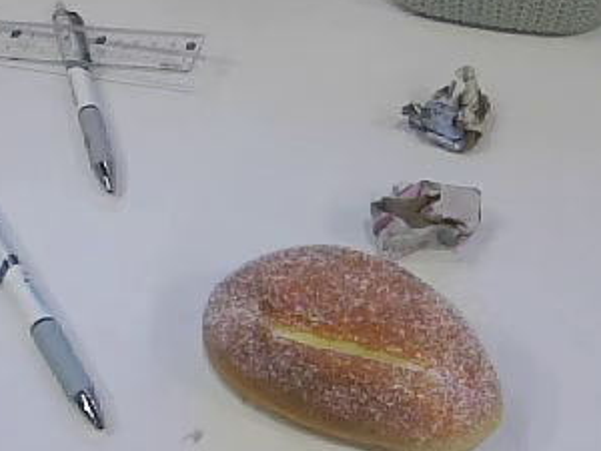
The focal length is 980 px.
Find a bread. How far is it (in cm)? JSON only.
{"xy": [335, 339], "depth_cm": 33.8}
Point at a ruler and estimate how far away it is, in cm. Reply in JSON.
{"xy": [23, 43], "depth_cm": 52.7}
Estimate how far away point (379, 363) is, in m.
0.328
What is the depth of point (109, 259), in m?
0.433
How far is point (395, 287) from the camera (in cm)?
34.0
